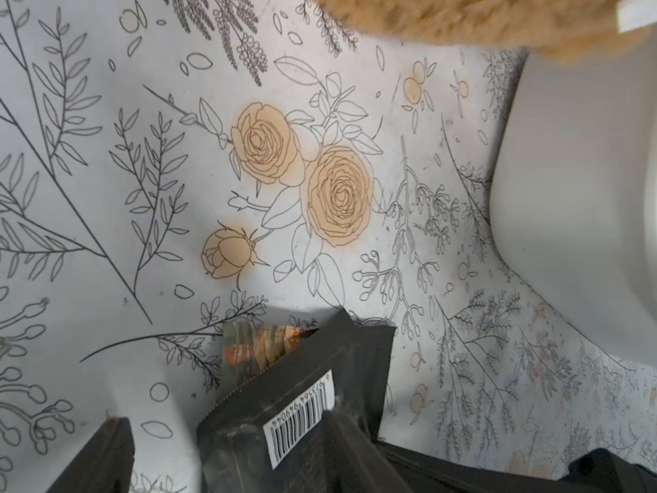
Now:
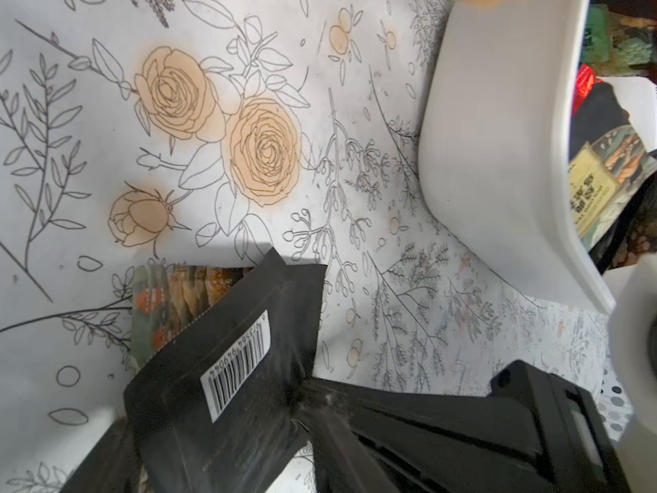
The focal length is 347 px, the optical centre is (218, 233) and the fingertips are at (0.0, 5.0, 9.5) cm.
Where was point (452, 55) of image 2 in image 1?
[528, 102]
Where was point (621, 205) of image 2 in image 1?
out of view
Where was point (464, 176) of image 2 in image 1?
[542, 227]
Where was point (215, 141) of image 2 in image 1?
[295, 185]
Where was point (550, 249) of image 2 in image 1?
[643, 308]
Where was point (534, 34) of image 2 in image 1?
[624, 84]
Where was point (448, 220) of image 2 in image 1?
[521, 268]
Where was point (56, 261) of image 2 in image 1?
[157, 288]
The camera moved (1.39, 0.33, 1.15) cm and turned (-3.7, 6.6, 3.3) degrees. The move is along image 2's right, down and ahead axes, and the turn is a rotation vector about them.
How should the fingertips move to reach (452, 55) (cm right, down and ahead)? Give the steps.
Match in image 1: (528, 102)
Lens distortion: small, but non-square pixels can throw off triangulation
Depth by eye: about 18.4 cm
Right of the camera: about 12.4 cm
Down from the camera: about -8.8 cm
From the fingertips = (right, down, depth) - fingertips = (12.4, -8.8, 18.4) - (0.0, 5.0, 9.5) = (12.4, -13.8, 8.9) cm
Between the fingers? no
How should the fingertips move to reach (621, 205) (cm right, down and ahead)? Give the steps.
Match in image 1: out of view, so can't triangulate
Depth by eye: about 20.2 cm
Right of the camera = (x - centre x) * depth / focal length = (621 - 218) * 20.2 / 347 = 23.5 cm
Down from the camera = (y - centre y) * depth / focal length = (205 - 233) * 20.2 / 347 = -1.6 cm
From the fingertips = (right, down, depth) - fingertips = (23.5, -1.6, 20.2) - (0.0, 5.0, 9.5) = (23.5, -6.6, 10.7) cm
Between the fingers? no
